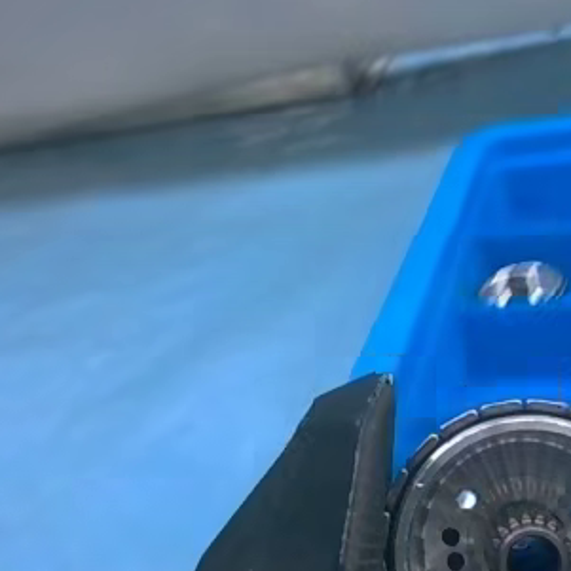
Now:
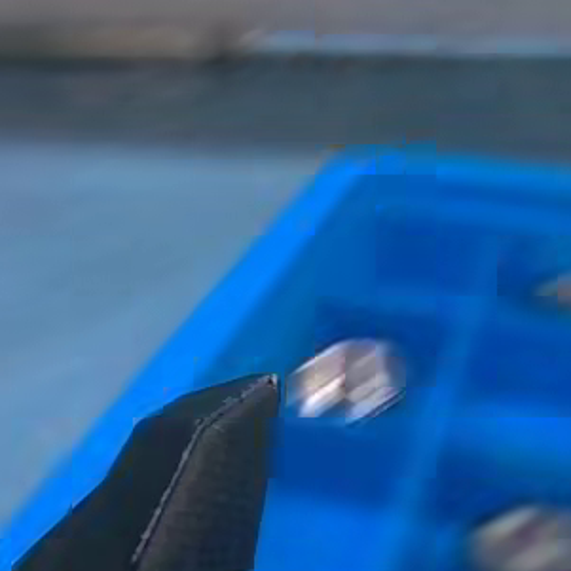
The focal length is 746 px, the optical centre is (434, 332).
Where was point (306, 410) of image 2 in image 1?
[495, 302]
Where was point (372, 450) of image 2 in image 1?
[549, 318]
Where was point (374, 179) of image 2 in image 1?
[513, 139]
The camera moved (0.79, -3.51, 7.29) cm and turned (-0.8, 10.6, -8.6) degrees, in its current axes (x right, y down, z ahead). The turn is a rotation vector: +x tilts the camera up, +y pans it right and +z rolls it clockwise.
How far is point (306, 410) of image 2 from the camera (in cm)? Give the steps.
Same point in image 1: (495, 302)
Lens distortion: small
Without the rotation = (495, 302) rotated by (0.8, -10.6, 8.6) degrees = (362, 291)
Disparity in y = 291 − 410 = -119 px
Pixels from centre = 291 − 332 = -41 px
Depth = (focal length × move down − pixels from centre × move ahead) ÷ disparity = (746 × (-3.51) − (-41) × 7.29) ÷ (-119) = (-2618.46 − (-298.89)) ÷ (-119) = -2319.57 ÷ (-119) = 19.5 cm
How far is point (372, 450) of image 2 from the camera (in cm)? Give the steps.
Same point in image 1: (549, 318)
Lens distortion: small
Without the rotation = (549, 318) rotated by (0.8, -10.6, 8.6) degrees = (412, 315)
Disparity in y = 315 − 450 = -135 px
Pixels from centre = 315 − 332 = -17 px
Depth = (focal length × move down − pixels from centre × move ahead) ÷ disparity = (746 × (-3.51) − (-17) × 7.29) ÷ (-135) = (-2618.46 − (-123.93)) ÷ (-135) = -2494.53 ÷ (-135) = 18.5 cm
